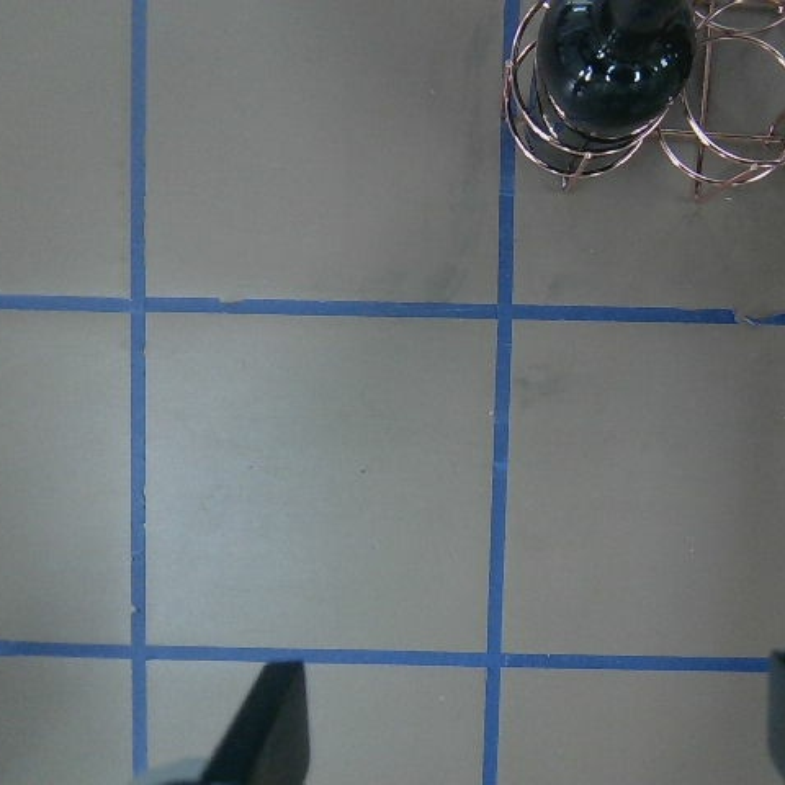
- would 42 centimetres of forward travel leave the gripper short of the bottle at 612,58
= Nope.
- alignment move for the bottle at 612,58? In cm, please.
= right: 4.4; up: 18.3
